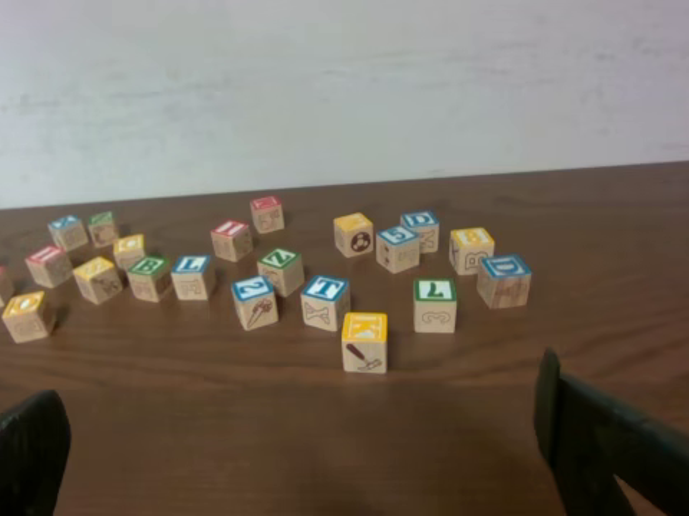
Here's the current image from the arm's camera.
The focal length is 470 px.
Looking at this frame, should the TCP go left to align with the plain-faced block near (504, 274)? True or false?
false
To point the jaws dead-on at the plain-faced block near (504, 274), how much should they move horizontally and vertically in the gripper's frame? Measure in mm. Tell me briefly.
Go 161 mm to the right and 89 mm down.
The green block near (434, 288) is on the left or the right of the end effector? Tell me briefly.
I'd say right.
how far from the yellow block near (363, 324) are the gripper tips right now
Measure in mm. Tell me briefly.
The gap is 235 mm.
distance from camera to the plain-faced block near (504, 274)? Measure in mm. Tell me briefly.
Its depth is about 354 mm.
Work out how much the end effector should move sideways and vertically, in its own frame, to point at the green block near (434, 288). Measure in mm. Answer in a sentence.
The gripper should go 106 mm to the right and 96 mm down.
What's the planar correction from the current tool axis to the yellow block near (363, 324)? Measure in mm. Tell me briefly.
You'd move 49 mm to the right and 107 mm down.
